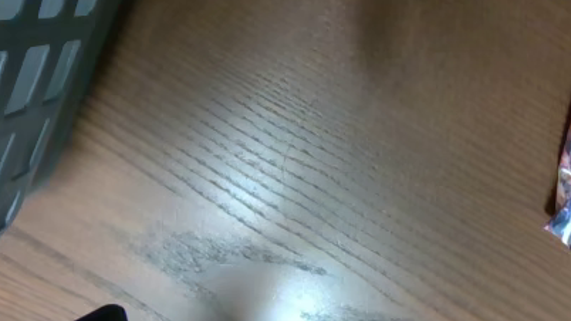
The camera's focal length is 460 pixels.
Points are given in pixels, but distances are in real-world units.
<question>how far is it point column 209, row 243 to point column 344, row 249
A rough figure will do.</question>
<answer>7 centimeters</answer>
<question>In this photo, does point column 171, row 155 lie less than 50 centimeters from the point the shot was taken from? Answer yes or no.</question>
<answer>yes</answer>
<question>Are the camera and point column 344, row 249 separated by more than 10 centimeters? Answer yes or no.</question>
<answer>yes</answer>
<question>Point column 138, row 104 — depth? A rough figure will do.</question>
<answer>25 centimeters</answer>
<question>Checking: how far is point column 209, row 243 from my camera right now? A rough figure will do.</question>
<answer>26 centimeters</answer>
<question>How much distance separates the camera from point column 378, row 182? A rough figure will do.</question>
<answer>23 centimeters</answer>
